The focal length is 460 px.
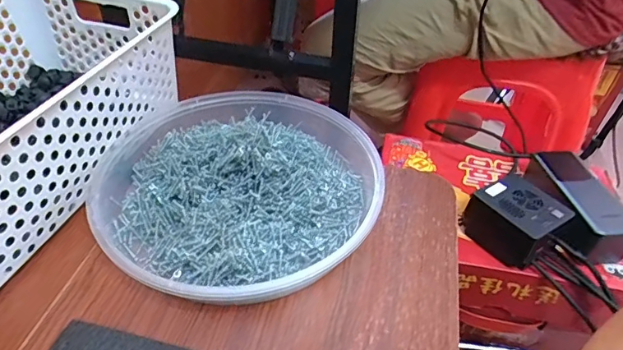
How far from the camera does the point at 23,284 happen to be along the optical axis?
1.121ft

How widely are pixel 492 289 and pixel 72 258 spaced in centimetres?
39.4

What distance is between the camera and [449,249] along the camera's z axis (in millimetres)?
376

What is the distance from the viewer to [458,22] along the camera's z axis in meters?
0.70

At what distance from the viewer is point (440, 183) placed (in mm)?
435

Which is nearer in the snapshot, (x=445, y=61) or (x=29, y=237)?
(x=29, y=237)

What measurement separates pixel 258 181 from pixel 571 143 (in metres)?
1.19

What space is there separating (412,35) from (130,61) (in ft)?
1.57

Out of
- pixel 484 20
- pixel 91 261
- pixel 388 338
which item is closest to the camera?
pixel 388 338

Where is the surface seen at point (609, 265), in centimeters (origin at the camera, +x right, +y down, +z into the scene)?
(30.0, 9.1, 45.9)

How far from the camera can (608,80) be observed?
1117mm

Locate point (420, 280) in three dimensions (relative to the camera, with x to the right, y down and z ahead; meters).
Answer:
(0.085, 0.083, 0.358)

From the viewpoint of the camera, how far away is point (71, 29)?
503 mm

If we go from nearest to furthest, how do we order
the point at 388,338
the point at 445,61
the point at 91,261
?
the point at 388,338 → the point at 91,261 → the point at 445,61

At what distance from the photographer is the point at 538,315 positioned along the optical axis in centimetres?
47.8

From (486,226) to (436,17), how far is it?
381 mm

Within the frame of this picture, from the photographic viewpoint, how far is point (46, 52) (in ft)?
1.69

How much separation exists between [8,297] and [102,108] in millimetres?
158

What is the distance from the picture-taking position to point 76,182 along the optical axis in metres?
0.37

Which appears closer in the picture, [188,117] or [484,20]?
[188,117]

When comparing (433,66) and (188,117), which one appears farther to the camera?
(433,66)

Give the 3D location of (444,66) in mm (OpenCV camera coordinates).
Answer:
(228, -187, 782)

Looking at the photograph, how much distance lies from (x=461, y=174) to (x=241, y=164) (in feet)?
0.98
